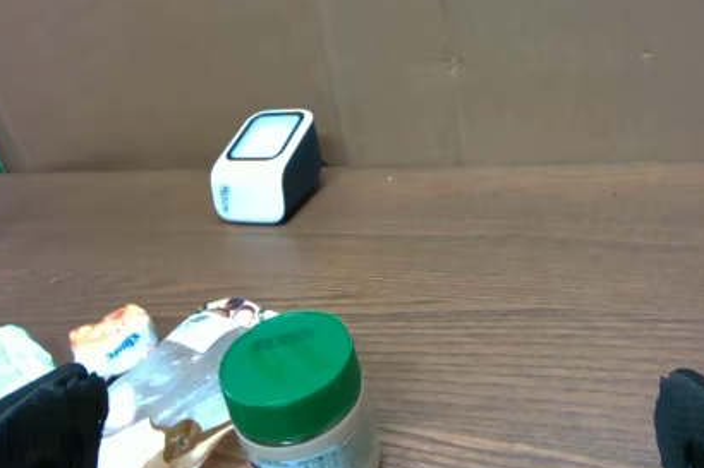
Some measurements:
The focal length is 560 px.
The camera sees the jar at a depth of 25 cm.
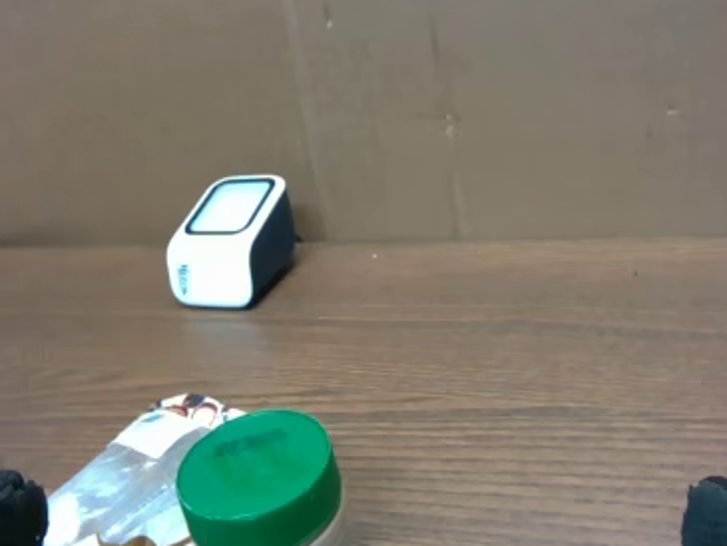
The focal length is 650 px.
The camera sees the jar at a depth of 25 cm.
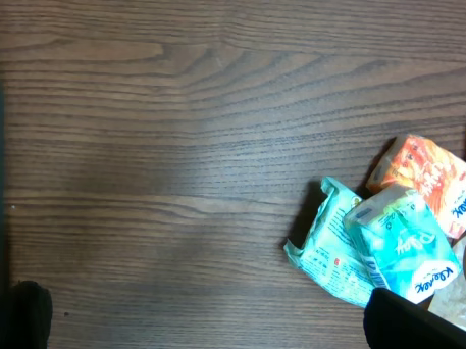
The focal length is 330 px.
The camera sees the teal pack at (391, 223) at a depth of 22 cm.
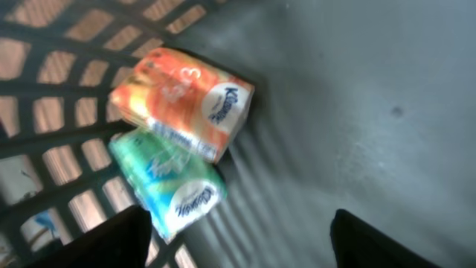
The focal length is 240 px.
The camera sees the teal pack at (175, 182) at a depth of 16 cm.
